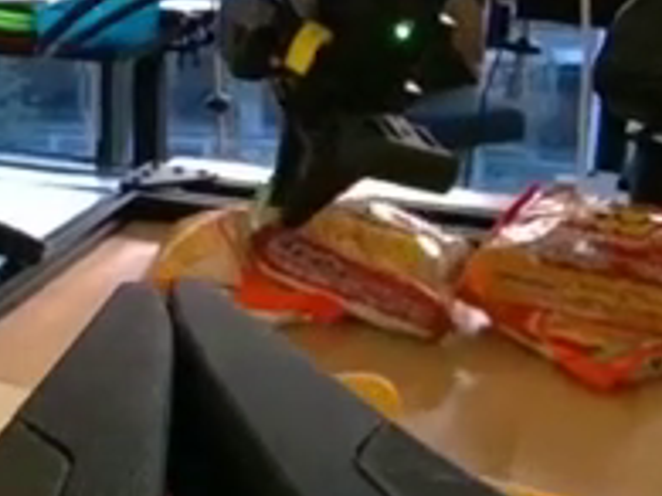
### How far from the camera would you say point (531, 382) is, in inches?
24.2 inches

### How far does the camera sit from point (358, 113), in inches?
23.7 inches

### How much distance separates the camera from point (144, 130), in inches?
102.6 inches

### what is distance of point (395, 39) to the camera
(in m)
0.589 meters

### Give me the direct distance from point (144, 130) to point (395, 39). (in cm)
208.0 centimeters

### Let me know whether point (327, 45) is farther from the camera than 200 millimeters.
yes

